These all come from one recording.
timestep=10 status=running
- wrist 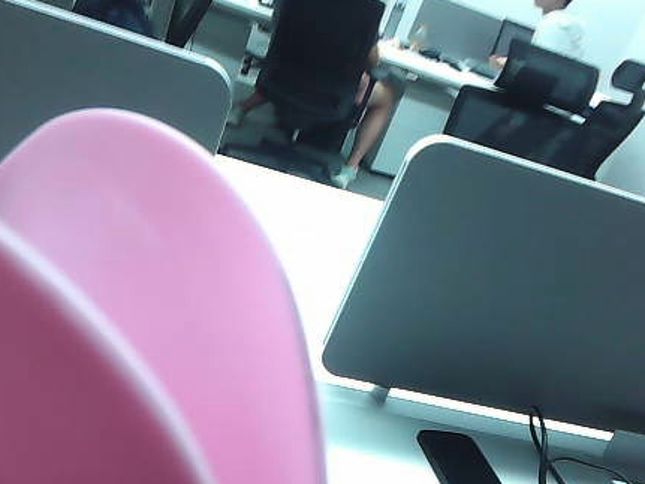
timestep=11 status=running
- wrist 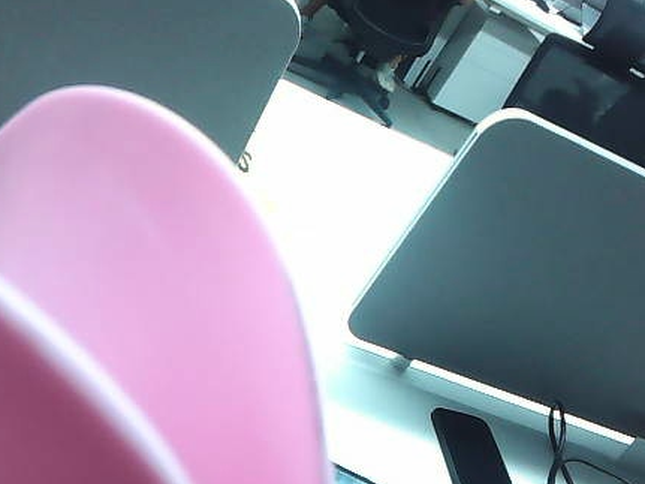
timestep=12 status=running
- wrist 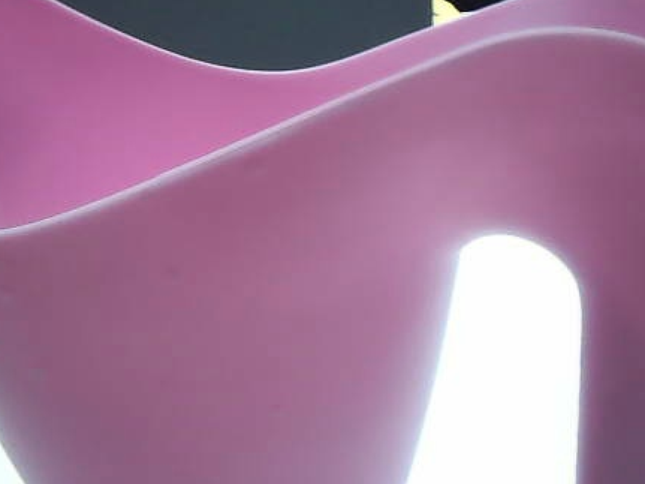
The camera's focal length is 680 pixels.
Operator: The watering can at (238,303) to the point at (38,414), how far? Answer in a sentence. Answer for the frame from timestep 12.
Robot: A string stretched from the watering can at (238,303) to the point at (38,414) would measure 5.4 cm.
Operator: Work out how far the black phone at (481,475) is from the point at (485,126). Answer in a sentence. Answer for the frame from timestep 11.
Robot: The actual distance between the black phone at (481,475) and the point at (485,126) is close to 38.2 cm.
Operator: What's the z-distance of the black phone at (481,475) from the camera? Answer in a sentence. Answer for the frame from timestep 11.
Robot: The camera is separated from the black phone at (481,475) by 76.3 cm.
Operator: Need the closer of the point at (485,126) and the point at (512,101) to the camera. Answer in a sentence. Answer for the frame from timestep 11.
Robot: Between the point at (512,101) and the point at (485,126), the nearer to the camera turns out to be the point at (485,126).
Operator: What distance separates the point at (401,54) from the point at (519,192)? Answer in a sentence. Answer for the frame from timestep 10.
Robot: The point at (519,192) lies at a distance from the point at (401,54) of about 345.9 cm.
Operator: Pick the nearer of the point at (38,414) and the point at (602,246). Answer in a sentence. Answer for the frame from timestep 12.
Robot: Between the point at (38,414) and the point at (602,246), the lens is nearest to the point at (602,246).
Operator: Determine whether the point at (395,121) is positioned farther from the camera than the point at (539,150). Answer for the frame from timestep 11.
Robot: yes
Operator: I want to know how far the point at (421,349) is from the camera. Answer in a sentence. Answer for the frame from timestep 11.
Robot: The point at (421,349) has a depth from the camera of 84.0 cm.
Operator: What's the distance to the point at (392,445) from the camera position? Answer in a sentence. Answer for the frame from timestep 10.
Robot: In camera coordinates, the point at (392,445) has a depth of 81.0 cm.
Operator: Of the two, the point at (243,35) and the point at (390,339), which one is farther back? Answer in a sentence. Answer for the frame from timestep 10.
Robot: Comparing the point at (390,339) and the point at (243,35), the more distant object is the point at (243,35).
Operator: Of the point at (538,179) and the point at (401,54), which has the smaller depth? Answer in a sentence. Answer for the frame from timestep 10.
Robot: Weighing the point at (538,179) against the point at (401,54) for camera distance, the nearer is the point at (538,179).
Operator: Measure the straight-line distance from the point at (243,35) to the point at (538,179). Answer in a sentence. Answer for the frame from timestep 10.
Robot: The point at (538,179) lies at a distance from the point at (243,35) of about 340.1 cm.
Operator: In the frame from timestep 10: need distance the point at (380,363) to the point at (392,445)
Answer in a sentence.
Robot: The point at (380,363) and the point at (392,445) sit about 10.1 cm from each other.
